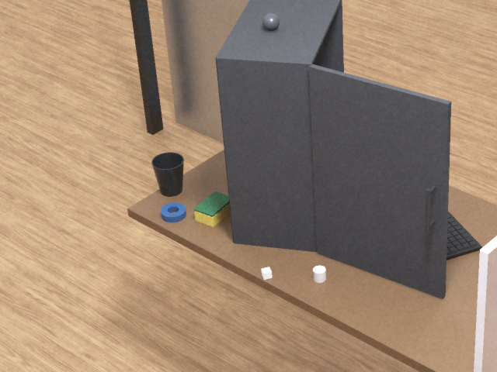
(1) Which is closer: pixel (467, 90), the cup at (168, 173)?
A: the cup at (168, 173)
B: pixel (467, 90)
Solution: A
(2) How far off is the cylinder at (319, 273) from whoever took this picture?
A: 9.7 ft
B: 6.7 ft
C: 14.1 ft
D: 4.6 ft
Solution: A
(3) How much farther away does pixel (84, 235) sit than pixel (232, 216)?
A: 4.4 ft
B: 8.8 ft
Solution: A
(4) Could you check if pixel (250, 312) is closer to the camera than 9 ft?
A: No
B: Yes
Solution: A
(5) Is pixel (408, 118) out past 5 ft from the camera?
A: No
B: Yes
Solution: B
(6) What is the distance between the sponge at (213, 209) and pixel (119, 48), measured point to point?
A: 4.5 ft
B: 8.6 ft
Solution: B
